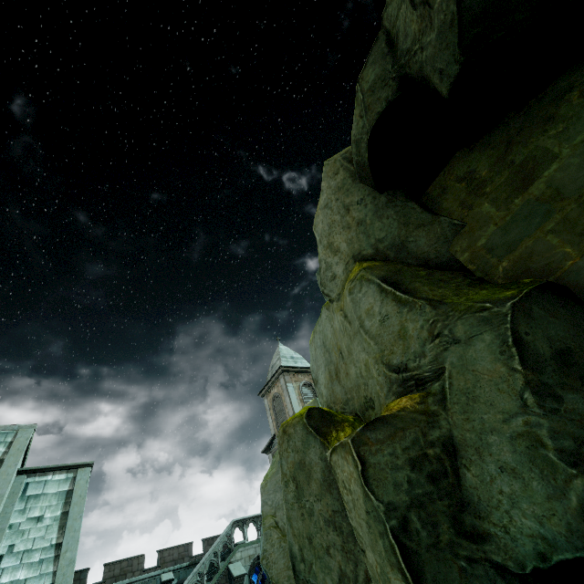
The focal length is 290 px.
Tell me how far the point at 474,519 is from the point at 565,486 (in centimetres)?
72

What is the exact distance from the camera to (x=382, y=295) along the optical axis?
4.07 metres

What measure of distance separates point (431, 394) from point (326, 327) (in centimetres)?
347

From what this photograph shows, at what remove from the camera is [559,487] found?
210 cm

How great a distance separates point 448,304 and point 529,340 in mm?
826

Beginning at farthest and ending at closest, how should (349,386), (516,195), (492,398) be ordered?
(349,386)
(516,195)
(492,398)

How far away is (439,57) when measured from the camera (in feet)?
11.3

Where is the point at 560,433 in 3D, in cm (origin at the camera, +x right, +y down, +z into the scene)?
(207, 110, 225)

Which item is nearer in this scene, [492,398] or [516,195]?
[492,398]

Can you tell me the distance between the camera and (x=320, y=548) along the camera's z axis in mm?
3818

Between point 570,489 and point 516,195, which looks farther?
point 516,195

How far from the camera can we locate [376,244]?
5176 millimetres

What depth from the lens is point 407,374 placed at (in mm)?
3332

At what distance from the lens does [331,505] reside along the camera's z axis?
12.5 ft

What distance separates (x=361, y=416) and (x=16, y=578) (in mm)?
18614

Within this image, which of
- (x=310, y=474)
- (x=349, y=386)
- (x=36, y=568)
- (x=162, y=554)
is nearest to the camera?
(x=310, y=474)

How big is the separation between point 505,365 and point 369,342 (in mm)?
1726

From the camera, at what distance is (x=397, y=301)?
12.4 ft

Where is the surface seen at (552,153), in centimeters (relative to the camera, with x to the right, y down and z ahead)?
(302, -160, 338)

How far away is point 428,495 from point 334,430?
71.6 inches

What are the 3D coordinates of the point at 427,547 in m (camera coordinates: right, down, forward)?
(1.10, 2.08, 2.37)

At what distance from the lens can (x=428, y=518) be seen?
2.46 meters
